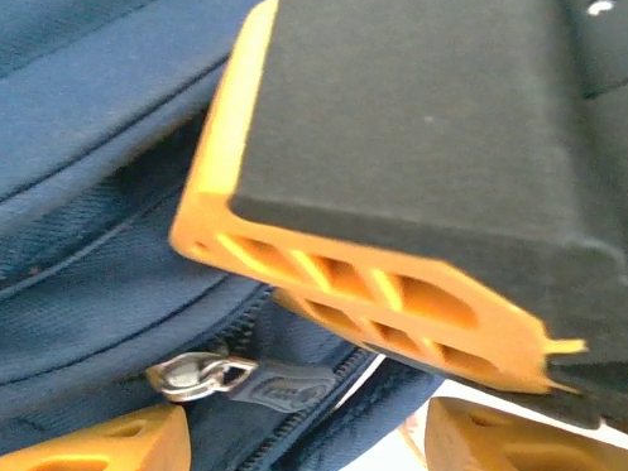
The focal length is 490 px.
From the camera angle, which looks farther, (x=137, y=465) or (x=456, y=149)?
(x=137, y=465)

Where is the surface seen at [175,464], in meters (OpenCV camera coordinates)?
(-0.025, 0.041, 0.086)

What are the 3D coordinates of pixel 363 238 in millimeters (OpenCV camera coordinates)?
(4, 0, 45)

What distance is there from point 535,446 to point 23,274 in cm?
8.2

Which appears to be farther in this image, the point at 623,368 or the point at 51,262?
the point at 51,262

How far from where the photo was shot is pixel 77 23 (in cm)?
8.9

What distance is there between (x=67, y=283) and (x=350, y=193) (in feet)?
0.181

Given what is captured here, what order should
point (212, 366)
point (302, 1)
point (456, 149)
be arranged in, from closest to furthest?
point (456, 149)
point (302, 1)
point (212, 366)

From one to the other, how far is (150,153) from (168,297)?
0.025 m

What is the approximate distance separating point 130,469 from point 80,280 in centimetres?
3.1

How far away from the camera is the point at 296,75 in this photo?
0.059 metres

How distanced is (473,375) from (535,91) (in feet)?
0.128

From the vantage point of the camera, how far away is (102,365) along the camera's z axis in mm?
78

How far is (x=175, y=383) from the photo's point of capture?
8.7 cm

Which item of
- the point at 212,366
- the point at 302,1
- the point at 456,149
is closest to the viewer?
the point at 456,149

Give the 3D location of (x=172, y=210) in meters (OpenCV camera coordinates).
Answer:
(-0.025, -0.004, 0.087)

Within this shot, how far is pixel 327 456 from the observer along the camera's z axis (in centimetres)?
14.3

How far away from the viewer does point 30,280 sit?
0.248 feet

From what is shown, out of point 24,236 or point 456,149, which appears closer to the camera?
point 456,149

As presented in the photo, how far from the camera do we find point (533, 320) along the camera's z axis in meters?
0.042

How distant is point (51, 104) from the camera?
78 millimetres

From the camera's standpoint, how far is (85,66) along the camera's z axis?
84 millimetres
